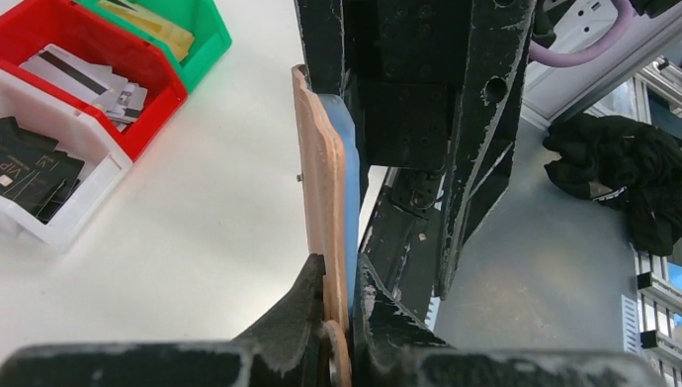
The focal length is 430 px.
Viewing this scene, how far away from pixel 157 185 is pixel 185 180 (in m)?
0.032

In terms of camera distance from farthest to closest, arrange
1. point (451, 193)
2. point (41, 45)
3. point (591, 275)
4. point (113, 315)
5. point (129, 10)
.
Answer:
point (591, 275) → point (129, 10) → point (41, 45) → point (113, 315) → point (451, 193)

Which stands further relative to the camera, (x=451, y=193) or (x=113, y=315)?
(x=113, y=315)

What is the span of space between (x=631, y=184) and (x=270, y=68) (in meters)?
0.689

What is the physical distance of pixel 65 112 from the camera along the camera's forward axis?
1.398 feet

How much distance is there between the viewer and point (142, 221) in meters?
0.476

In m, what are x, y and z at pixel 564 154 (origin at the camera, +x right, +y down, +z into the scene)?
(0.415, -0.071, 0.786)

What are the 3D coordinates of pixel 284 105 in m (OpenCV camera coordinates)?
(-0.083, -0.129, 0.633)

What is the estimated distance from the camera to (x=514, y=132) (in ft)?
0.614

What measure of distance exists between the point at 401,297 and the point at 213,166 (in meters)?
0.294

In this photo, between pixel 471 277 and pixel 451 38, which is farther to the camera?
pixel 471 277

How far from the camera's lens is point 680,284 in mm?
1856

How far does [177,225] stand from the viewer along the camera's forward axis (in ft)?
1.605

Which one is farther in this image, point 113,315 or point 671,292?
point 671,292

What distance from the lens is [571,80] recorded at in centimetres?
80.7

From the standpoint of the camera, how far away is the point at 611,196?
0.792 meters

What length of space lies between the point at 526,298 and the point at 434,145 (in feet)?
1.693

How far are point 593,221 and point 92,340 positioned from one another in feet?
2.666

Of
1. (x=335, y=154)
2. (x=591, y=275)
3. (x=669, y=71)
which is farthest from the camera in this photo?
(x=669, y=71)

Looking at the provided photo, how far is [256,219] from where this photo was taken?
53.1 centimetres

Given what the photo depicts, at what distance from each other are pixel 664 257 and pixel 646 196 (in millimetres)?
135

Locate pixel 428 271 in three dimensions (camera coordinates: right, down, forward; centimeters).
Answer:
(12.1, 10.9, 58.9)

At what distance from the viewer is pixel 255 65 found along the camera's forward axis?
0.647 meters
